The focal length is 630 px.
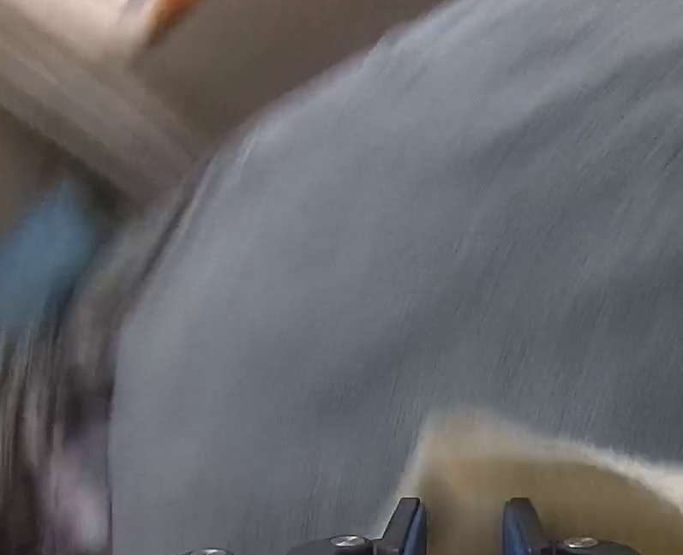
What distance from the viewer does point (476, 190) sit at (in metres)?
0.248

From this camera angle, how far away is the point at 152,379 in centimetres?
40.2

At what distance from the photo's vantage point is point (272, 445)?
0.248 m

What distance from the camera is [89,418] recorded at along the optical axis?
465 mm

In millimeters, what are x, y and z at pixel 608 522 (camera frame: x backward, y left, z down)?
(-118, -54, 50)

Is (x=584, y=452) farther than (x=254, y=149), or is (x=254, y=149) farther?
(x=254, y=149)

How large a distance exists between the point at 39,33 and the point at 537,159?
4.550ft

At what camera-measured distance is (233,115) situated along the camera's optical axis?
1477 millimetres

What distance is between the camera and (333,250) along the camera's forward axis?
12.21 inches

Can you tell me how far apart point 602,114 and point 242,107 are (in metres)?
1.326

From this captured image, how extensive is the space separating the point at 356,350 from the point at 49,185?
134.9 cm

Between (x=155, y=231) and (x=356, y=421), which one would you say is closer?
(x=356, y=421)

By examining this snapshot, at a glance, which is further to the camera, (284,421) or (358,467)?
(284,421)

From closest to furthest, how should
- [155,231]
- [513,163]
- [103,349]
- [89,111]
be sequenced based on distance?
[513,163] < [103,349] < [155,231] < [89,111]

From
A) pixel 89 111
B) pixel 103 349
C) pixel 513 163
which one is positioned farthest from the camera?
pixel 89 111

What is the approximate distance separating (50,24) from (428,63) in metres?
1.258

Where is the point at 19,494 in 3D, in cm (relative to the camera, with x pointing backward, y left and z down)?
(-43.1, 25.6, 15.4)

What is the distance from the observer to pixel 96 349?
0.533m

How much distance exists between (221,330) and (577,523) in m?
0.263

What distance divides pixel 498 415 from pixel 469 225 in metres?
0.090

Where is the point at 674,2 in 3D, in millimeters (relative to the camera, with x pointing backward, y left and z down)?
(-229, -134, -123)

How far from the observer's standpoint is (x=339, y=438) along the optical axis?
0.716ft

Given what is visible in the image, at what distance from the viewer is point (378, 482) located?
0.191 meters
